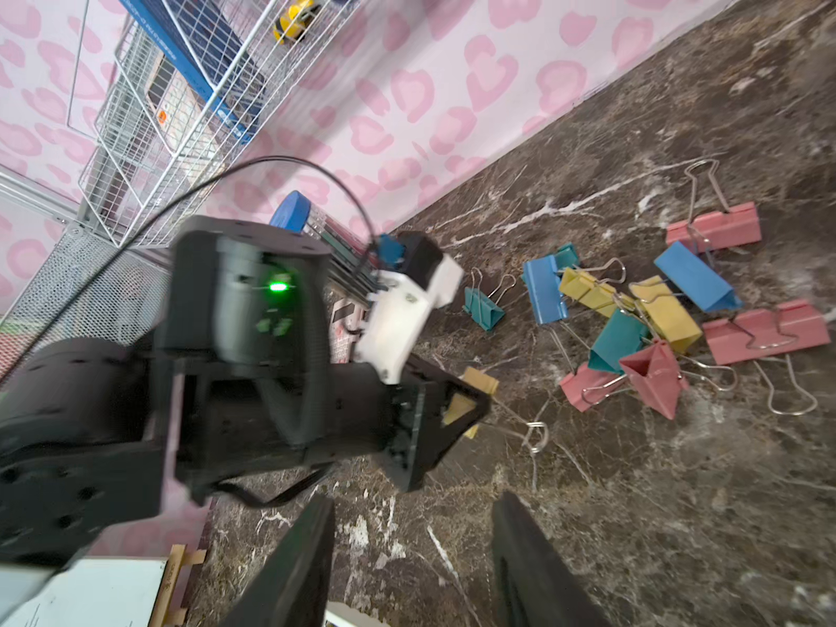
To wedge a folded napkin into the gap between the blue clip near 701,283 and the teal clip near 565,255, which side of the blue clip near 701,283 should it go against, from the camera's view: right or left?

Left

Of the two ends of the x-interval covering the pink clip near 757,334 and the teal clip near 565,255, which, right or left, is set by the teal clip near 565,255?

Left

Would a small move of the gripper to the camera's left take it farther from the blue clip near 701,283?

Yes

